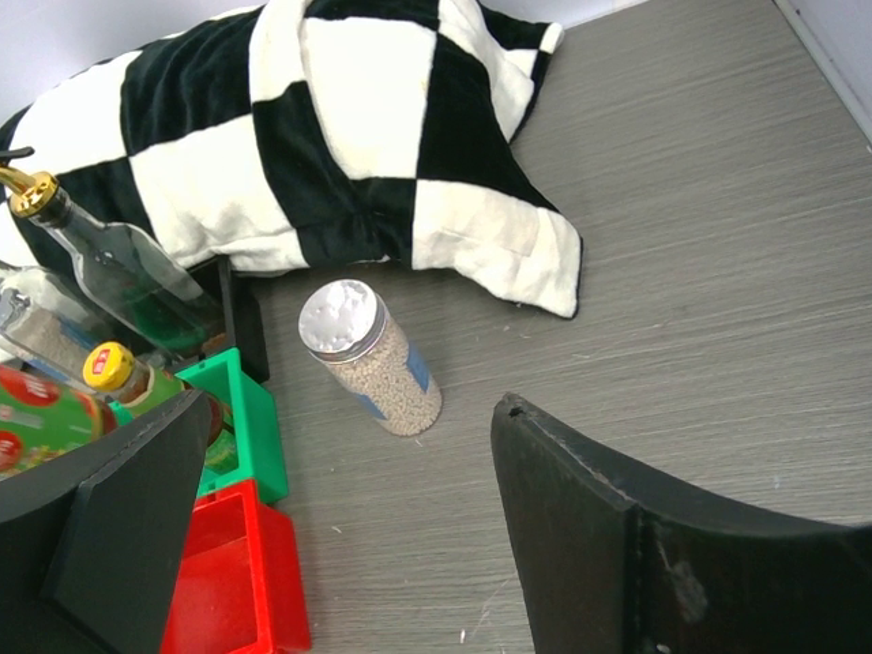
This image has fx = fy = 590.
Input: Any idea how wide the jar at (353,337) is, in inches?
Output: Side to side, the width of the jar at (353,337) is about 2.2 inches.
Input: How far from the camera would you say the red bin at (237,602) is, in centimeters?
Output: The range from the camera to the red bin at (237,602) is 46.6 centimeters.
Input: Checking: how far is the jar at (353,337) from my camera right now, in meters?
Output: From where the picture was taken, the jar at (353,337) is about 0.369 meters away.
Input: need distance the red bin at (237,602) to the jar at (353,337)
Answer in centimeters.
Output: The segment joining the red bin at (237,602) and the jar at (353,337) has a length of 25.0 centimeters.
